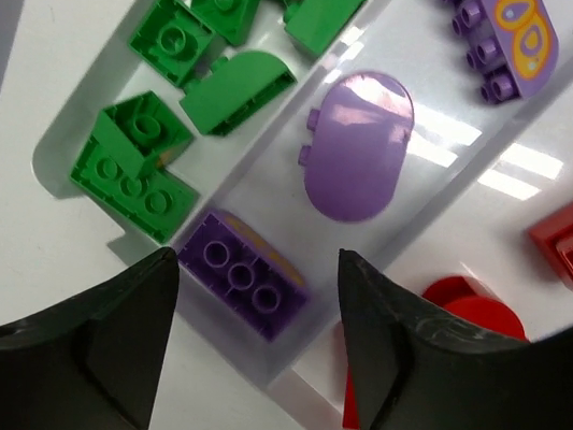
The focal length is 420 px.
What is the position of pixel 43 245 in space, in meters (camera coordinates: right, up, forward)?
(-0.145, -0.018, 0.245)

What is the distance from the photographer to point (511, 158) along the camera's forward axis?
0.196 metres

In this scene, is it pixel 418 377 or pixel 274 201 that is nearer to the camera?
pixel 418 377

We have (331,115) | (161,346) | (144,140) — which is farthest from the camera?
(144,140)

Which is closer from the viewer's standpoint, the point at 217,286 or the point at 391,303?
the point at 391,303

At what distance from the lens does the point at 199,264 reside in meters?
0.208

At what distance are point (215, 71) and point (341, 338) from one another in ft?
0.479

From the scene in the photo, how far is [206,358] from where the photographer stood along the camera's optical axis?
24.0 centimetres

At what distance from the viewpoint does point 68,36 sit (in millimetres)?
222

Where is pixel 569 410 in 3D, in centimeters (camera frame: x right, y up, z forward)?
(2.6, -1.8, 3.9)

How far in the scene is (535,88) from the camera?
0.163m

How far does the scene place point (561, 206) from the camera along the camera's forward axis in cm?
19.7

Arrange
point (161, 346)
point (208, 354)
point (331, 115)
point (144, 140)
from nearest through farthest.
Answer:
point (161, 346) → point (331, 115) → point (144, 140) → point (208, 354)

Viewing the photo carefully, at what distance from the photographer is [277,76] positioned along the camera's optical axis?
177 millimetres

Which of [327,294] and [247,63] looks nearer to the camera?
[247,63]

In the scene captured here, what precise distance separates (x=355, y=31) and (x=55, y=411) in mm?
185

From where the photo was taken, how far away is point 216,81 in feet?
0.590

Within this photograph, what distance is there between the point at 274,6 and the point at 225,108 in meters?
0.061

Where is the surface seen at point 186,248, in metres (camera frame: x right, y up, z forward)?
(-0.049, -0.017, 0.206)

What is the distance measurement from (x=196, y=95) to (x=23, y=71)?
0.122 m

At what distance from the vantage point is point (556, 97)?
0.176m

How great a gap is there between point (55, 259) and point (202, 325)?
4.25 inches

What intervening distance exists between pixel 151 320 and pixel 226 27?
140 mm
